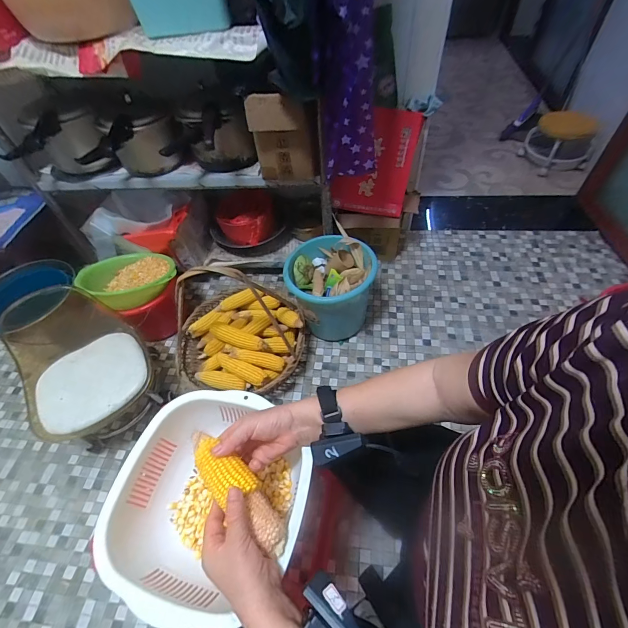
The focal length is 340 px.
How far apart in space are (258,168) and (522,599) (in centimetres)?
108.3

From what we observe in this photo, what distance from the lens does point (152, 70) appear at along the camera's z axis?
814 mm

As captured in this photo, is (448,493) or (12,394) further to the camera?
(12,394)

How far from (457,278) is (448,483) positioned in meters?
1.111

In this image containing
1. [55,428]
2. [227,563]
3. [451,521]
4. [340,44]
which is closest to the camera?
[451,521]

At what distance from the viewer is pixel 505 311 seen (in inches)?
46.88

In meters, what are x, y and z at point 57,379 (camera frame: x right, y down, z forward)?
(-0.742, 0.188, 0.971)

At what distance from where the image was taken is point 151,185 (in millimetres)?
1116

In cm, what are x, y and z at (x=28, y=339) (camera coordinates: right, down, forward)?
(-86.6, 7.8, 102.0)

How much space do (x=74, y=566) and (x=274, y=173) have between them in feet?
3.940

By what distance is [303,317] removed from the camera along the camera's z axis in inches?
45.37

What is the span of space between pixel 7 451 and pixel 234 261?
957mm

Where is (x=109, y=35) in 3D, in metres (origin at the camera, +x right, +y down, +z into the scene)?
(-0.455, -0.618, 0.747)

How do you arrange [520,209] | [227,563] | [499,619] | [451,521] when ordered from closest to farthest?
1. [499,619]
2. [451,521]
3. [227,563]
4. [520,209]

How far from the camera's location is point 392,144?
3.615 ft

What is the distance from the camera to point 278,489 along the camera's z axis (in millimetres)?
502

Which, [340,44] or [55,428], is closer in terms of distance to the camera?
[340,44]

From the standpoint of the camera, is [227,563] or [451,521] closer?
[451,521]

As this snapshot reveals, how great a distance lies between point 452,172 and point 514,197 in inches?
11.84

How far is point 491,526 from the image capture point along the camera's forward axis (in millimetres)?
259

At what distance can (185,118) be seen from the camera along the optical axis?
933 millimetres

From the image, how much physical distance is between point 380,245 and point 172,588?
1.305m

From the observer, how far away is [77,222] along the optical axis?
1.346 m
